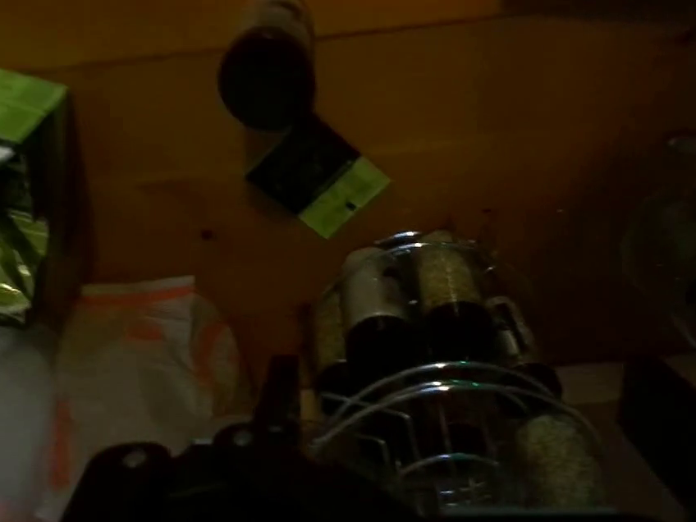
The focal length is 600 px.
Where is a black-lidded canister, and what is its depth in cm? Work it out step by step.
Location: (267, 82)
Edge pixels: (221, 65), (313, 65)
Apparent span = 313 - 221 = 92 px
True span ≈ 4.1 cm
Distance = focal length × true span / apparent span = 600 × 4.1 / 92 = 26.7 cm
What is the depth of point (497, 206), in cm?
43.1
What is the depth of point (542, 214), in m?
0.437
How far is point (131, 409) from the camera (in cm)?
37.8
